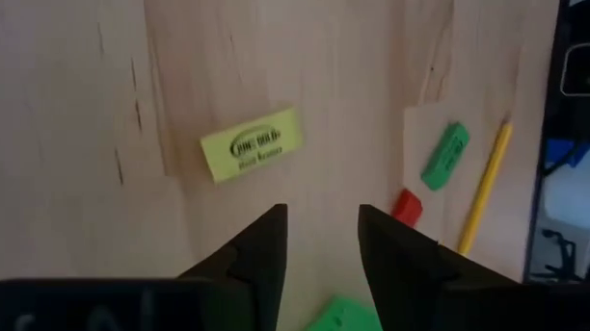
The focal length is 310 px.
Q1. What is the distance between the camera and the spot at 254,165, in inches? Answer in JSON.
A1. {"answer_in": 5.6}

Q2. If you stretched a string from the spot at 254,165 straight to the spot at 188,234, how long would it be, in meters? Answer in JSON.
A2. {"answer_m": 0.042}

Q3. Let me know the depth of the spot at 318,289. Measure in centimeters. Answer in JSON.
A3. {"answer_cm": 18.4}

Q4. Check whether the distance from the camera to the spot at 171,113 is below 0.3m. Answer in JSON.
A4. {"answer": true}

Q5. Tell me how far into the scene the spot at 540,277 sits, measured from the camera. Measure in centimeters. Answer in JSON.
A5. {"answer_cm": 34.4}

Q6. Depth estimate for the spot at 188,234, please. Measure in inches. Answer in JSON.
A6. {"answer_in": 5.4}

